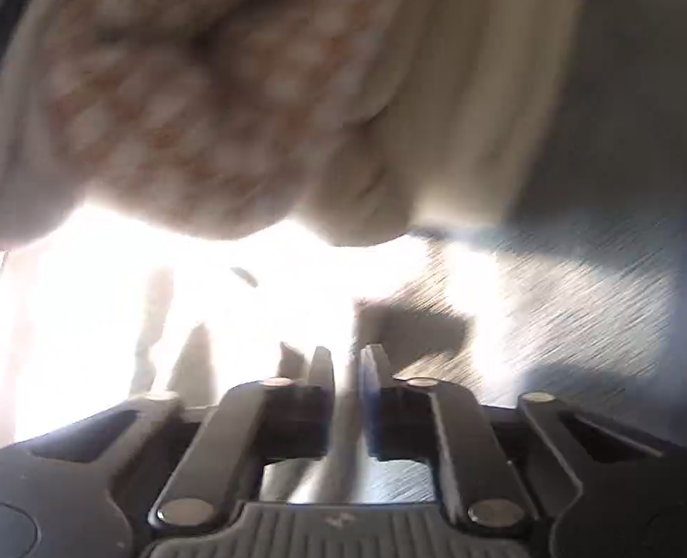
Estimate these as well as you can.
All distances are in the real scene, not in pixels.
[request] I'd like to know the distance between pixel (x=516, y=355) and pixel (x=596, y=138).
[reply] About 7.2 centimeters, straight-line.
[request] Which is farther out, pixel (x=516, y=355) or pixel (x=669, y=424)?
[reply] That's pixel (x=516, y=355).
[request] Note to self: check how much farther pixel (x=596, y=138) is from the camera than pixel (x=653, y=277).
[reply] My estimate is 2.3 centimeters.
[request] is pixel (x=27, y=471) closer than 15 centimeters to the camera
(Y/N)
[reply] Y
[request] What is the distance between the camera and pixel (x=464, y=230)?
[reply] Roughly 18.4 centimeters.
